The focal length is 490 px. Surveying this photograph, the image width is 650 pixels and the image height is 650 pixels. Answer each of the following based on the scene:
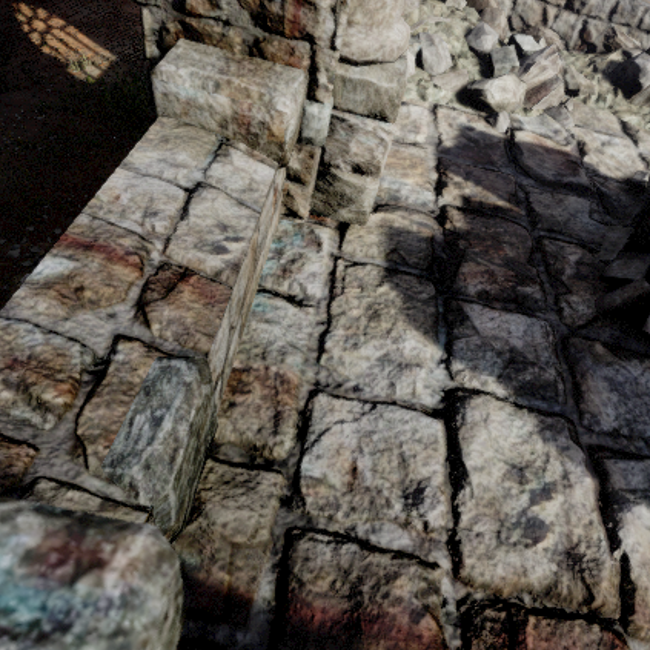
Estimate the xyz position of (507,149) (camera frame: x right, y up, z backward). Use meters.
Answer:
(2.18, 2.07, -6.00)

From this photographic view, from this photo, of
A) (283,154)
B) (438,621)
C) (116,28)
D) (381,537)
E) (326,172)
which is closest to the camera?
(438,621)

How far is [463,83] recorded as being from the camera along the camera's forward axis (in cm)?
660

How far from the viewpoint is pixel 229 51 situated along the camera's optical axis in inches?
133

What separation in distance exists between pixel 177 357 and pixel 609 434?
2950 mm

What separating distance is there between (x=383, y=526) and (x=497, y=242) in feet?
9.96

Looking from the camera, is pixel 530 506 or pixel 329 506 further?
pixel 530 506

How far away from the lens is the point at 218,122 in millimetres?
3160

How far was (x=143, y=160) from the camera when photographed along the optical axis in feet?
9.15

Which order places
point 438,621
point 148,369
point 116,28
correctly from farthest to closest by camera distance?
point 116,28 → point 438,621 → point 148,369

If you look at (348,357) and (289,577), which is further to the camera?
(348,357)

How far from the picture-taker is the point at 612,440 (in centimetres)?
333

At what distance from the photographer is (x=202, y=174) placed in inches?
113

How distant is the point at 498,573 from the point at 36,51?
446 inches

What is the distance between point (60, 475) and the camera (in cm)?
160

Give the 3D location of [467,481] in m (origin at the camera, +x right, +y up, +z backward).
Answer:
(0.86, -0.95, -2.91)

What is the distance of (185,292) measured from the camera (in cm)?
233

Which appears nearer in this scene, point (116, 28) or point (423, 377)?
point (423, 377)

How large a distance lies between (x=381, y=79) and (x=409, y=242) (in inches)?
53.2

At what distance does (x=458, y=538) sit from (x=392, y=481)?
18.4 inches

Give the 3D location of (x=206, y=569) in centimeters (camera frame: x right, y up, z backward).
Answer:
(-58, -120, -233)

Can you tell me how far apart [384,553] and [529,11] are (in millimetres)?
8437

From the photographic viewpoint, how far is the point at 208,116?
3142mm
